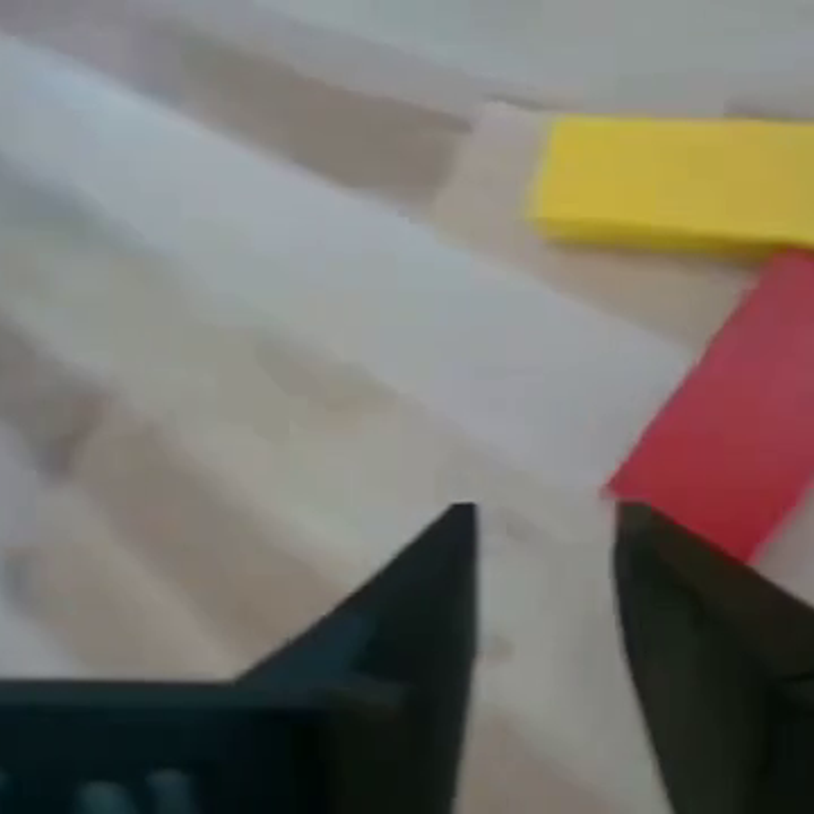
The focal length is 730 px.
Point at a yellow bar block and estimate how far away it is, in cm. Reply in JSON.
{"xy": [733, 188], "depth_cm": 15.1}
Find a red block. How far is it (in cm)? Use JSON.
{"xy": [810, 353], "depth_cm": 14.0}
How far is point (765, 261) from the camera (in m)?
0.157
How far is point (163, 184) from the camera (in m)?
0.252
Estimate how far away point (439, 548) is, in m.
0.086
